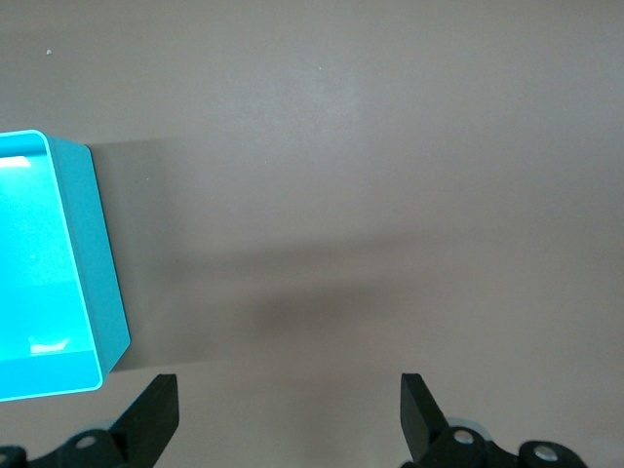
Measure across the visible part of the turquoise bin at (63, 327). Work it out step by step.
Real size ≈ 32.4 cm
Edge pixels: (64, 140), (64, 393)
Apparent size = 393 - 140 = 253 px
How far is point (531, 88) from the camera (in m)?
0.512
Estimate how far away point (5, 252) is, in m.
0.540
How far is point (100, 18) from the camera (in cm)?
48.3
